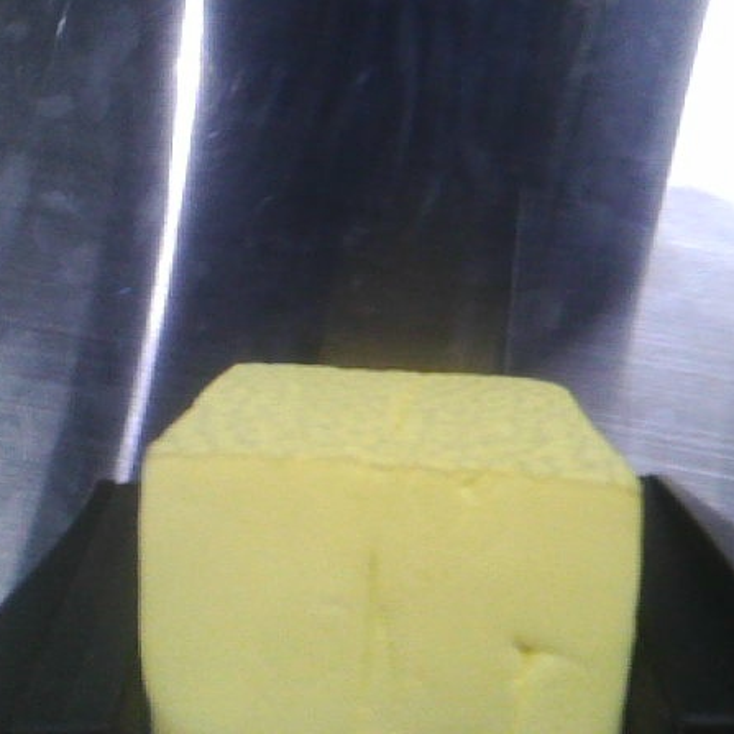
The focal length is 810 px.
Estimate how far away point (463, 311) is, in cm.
19.3
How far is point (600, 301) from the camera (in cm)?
19.2
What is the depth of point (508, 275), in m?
0.193
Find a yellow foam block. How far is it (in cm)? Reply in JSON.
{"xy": [385, 552], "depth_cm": 8.0}
